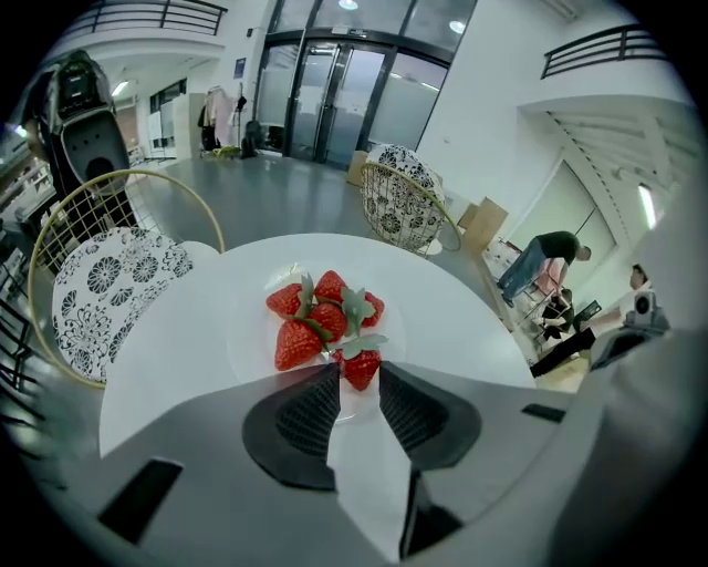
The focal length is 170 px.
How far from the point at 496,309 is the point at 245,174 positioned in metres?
3.847

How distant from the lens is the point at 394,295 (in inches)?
8.30

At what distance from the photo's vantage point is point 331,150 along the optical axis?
2707 mm

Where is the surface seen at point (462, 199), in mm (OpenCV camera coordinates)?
(1800, -1387, 2371)

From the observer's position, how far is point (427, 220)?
0.485m

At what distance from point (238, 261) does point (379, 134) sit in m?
3.377

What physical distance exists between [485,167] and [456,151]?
1.776ft

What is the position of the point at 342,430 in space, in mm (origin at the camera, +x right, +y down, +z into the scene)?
(-10, 113, 103)

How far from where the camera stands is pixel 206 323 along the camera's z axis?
12.1cm

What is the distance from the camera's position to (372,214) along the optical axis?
2.128ft

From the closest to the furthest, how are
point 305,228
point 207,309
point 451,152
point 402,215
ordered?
1. point 207,309
2. point 402,215
3. point 305,228
4. point 451,152

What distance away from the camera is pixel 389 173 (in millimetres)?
448

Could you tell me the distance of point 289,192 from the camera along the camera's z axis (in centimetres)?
195.1

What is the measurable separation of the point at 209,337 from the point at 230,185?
2613mm

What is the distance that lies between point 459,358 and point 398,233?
508 mm

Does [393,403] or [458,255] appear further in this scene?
[458,255]

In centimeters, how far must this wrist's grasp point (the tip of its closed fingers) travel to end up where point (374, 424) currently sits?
6.2

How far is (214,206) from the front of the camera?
4.666 ft

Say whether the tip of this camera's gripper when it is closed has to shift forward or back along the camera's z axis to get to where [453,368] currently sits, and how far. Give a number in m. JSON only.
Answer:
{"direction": "forward", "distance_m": 0.052}

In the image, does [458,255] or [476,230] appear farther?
[476,230]

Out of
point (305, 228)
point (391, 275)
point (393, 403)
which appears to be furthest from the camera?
point (305, 228)

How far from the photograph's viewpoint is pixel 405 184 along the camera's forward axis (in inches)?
17.19

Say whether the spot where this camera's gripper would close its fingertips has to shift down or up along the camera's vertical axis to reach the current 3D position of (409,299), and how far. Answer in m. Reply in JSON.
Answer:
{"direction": "up", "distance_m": 0.031}

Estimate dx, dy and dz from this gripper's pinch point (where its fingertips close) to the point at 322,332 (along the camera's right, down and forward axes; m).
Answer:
(-0.033, -0.015, 0.013)

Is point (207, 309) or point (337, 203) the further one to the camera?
point (337, 203)

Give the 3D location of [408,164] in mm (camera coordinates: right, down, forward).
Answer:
(147, -328, 398)

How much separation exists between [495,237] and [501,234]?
0.697 feet
